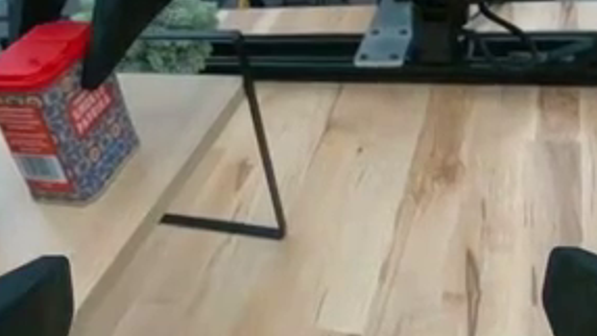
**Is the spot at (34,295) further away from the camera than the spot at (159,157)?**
no

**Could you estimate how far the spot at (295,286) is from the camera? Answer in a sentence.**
From the lens, the spot at (295,286) is about 498mm away.

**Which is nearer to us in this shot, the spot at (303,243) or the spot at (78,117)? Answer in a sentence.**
Of the spot at (78,117) and the spot at (303,243), the one nearer the lens is the spot at (78,117).

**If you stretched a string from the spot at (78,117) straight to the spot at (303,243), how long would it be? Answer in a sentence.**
Taking depth into account, the spot at (78,117) and the spot at (303,243) are 236mm apart.

